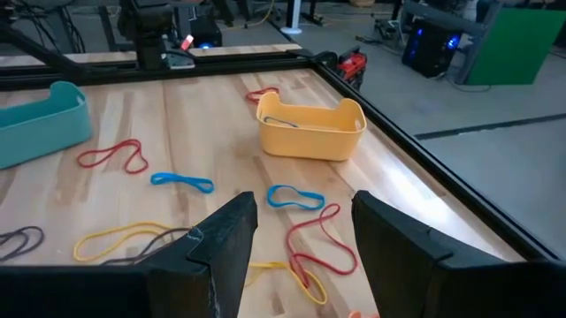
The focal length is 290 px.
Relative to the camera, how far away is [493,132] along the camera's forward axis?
229.6cm

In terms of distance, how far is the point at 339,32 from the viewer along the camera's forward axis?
4056 mm

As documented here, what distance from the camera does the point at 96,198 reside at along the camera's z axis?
339 mm

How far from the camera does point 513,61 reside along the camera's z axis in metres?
3.010

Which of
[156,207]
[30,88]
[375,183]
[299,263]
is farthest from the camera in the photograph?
[30,88]

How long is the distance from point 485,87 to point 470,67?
28.9 cm

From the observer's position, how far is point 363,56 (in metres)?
2.259

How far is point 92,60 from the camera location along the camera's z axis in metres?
0.626

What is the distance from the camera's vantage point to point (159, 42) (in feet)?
1.881

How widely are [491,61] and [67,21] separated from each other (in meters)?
3.613

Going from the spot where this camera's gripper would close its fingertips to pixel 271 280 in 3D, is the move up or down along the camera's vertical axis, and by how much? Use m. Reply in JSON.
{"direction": "down", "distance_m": 0.101}

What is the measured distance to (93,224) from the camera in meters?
0.310

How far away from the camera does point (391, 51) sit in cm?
378.6

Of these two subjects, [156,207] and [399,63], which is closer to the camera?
[156,207]

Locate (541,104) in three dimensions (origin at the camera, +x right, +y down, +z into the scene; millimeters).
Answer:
(2538, -504, 2779)

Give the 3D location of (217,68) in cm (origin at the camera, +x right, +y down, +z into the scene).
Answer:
(-14.2, -19.6, 64.0)

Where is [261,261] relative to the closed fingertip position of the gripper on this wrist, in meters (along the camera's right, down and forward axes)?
(-0.031, 0.088, 0.182)

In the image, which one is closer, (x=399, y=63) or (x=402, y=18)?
(x=399, y=63)

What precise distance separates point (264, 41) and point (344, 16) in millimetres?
2218

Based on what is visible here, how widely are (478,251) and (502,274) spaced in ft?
0.073

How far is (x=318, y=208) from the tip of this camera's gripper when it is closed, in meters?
0.250

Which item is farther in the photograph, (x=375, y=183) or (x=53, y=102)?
(x=53, y=102)

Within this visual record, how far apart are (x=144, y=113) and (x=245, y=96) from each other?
187 millimetres

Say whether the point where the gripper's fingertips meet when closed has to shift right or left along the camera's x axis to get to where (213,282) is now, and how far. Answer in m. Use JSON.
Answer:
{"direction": "left", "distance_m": 0.024}

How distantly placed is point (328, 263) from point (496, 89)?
11.812 feet

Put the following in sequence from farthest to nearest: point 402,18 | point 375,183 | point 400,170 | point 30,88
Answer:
point 402,18, point 30,88, point 400,170, point 375,183

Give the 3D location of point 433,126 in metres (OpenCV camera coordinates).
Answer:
(1.223, -0.238, 2.304)
